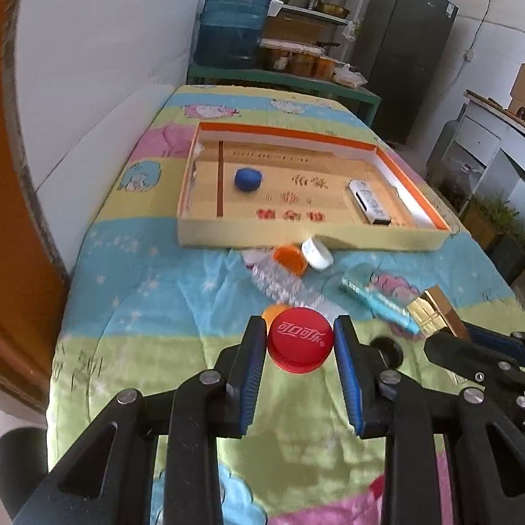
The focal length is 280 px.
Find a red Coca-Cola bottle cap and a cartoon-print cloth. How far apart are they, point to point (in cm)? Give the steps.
Red Coca-Cola bottle cap: at (300, 335), depth: about 12.0 cm
Cartoon-print cloth: at (153, 310), depth: about 18.2 cm
Gap across the image: about 10.8 cm
Depth gap = 18.2 - 12.0 = 6.2 cm
Distance = sqrt(gap across the image^2 + depth gap^2) = sqrt(10.8^2 + 6.2^2) = 12.5 cm
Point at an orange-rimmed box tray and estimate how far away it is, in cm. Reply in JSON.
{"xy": [303, 199], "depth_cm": 32.3}
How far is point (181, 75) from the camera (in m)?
0.696
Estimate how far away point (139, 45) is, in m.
0.274
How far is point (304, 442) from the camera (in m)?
0.145
